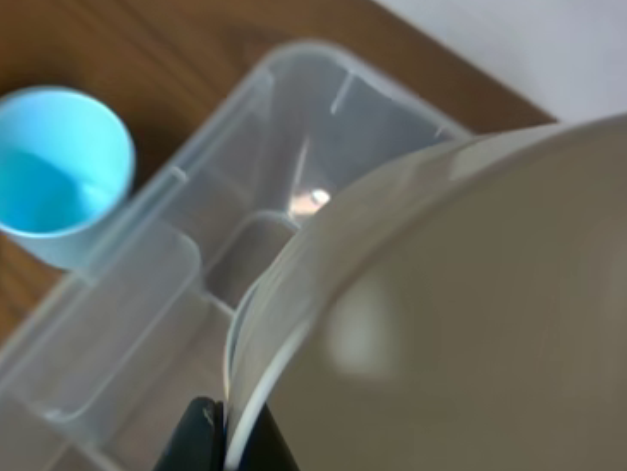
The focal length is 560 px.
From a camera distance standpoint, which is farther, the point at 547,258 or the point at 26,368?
the point at 26,368

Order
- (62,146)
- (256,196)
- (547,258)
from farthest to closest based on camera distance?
1. (256,196)
2. (62,146)
3. (547,258)

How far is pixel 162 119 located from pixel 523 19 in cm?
23.8

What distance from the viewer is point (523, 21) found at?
0.38 metres

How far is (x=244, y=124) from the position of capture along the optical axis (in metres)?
0.22

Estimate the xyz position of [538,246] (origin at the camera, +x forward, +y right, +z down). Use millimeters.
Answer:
(131, 48, 2)

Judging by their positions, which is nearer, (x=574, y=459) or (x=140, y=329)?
(x=574, y=459)

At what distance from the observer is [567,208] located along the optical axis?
12.5 cm

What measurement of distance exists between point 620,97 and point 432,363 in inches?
12.38

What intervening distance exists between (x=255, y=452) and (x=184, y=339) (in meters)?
0.24

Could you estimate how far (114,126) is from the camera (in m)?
0.25

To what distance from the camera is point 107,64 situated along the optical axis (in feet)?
1.17

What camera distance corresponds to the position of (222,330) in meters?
0.31

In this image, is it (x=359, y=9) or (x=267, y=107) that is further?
(x=359, y=9)

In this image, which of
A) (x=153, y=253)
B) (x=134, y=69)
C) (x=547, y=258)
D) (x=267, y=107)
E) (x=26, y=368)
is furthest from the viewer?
(x=134, y=69)

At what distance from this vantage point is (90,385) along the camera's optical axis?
197 mm

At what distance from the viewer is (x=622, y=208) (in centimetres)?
12.5

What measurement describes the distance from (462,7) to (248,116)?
0.24 meters

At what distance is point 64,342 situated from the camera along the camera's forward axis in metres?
0.18

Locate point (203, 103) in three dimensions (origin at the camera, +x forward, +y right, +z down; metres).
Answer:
(0.365, -0.074, -0.087)

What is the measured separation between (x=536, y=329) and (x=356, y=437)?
0.05 meters

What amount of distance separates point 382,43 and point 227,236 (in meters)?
0.19

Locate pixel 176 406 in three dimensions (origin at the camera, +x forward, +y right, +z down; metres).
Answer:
(0.292, -0.074, 0.092)
